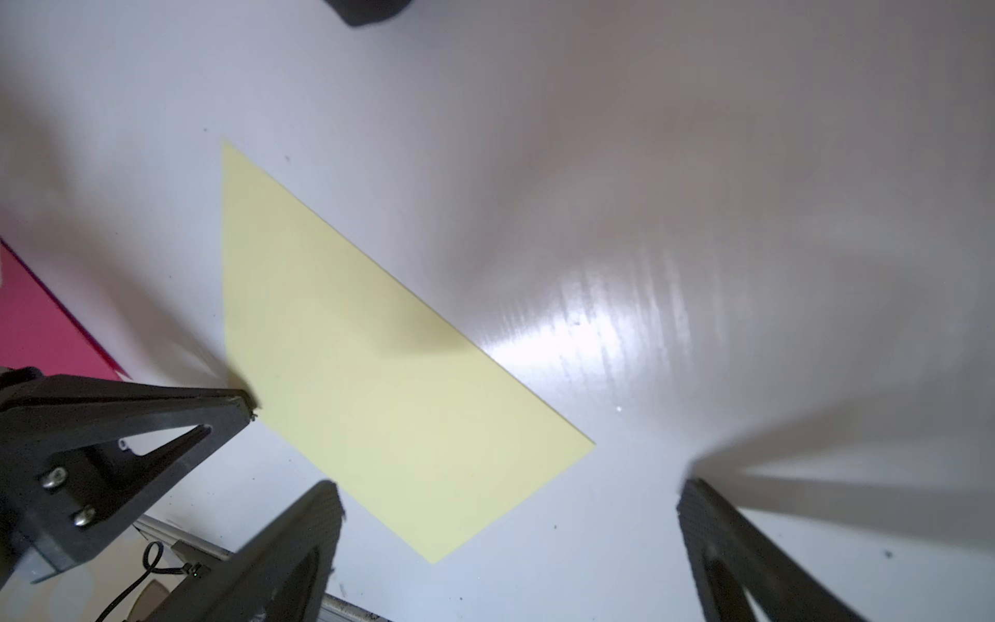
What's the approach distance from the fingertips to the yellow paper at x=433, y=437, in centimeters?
Around 3.3 cm forward.
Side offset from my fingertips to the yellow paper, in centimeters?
2.7 cm left or so.
